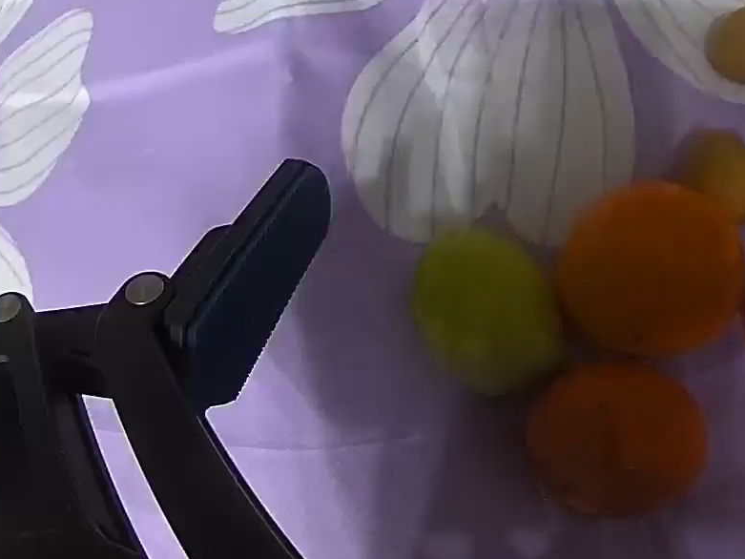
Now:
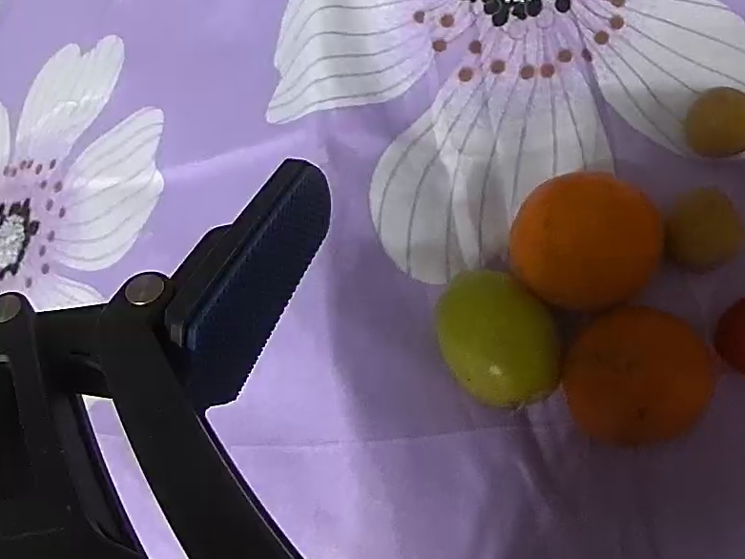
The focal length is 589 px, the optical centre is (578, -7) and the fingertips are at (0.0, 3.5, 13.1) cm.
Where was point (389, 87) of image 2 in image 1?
out of view
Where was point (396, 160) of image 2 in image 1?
[374, 83]
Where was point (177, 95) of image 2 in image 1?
out of view
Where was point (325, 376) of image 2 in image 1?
[296, 356]
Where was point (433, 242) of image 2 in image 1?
[417, 184]
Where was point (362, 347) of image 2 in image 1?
[331, 314]
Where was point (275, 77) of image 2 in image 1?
out of view
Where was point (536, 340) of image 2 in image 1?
[530, 311]
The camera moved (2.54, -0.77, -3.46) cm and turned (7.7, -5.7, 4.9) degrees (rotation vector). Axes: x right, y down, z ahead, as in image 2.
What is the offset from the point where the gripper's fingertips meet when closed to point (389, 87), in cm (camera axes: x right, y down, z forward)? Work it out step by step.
Same point in image 1: out of view, so can't triangulate
Estimated depth ≈ 22.1 cm
Right of the camera ≈ -7.4 cm
Down from the camera ≈ 3.7 cm
Offset = (right, down, depth) - fingertips = (-7.4, 3.7, 22.1) - (0.0, 3.5, 13.1) = (-7.4, 0.2, 9.0) cm
Would closing now pinch that exact spot? no
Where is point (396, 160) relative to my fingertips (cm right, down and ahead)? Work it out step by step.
Same point in image 1: (374, 83)
Lens distortion: too large to triangulate
Estimated depth ≈ 19.8 cm
Right of the camera ≈ -6.5 cm
Down from the camera ≈ 6.0 cm
Offset = (right, down, depth) - fingertips = (-6.5, 6.0, 19.8) - (0.0, 3.5, 13.1) = (-6.5, 2.5, 6.7) cm
Would closing now pinch that exact spot? no
